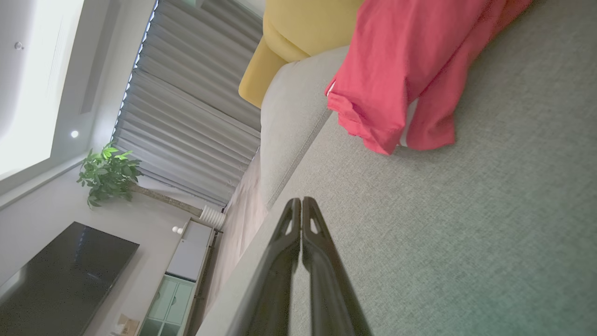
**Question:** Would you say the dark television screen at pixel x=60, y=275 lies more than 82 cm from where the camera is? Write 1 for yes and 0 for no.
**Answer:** 1

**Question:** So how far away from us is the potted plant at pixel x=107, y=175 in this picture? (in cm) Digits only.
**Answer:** 283.9

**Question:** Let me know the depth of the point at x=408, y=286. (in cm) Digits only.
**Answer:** 14.8

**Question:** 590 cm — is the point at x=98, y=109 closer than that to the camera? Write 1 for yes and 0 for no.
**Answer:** 1

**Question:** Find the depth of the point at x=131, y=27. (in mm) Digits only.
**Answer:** 2856

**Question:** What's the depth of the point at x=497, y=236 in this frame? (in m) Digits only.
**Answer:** 0.119

